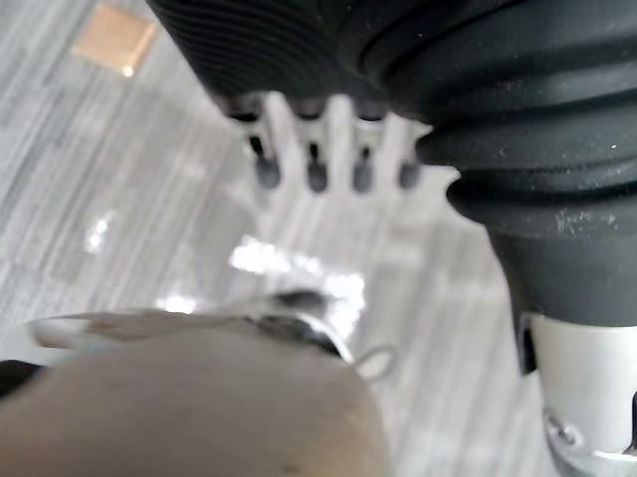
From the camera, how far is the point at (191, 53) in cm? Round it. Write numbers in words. eight centimetres
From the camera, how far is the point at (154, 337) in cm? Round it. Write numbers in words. sixteen centimetres
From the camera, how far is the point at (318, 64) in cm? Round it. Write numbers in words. eight centimetres
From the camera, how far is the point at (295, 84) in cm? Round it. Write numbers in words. nine centimetres
